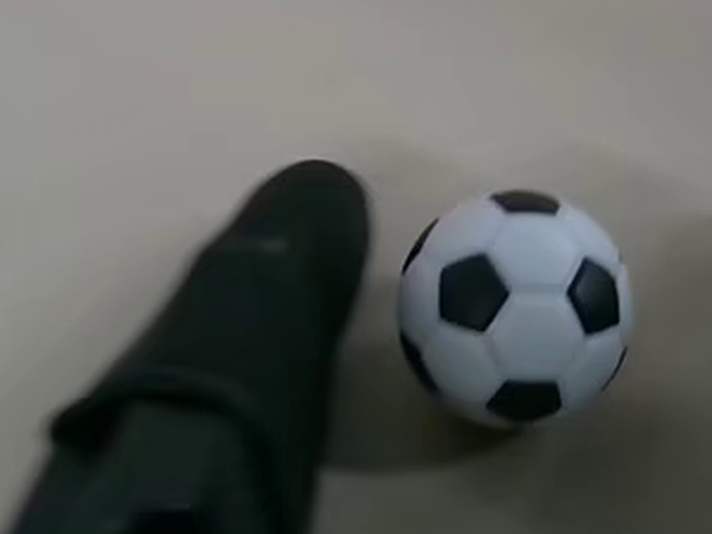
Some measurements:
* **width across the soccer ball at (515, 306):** 23 mm
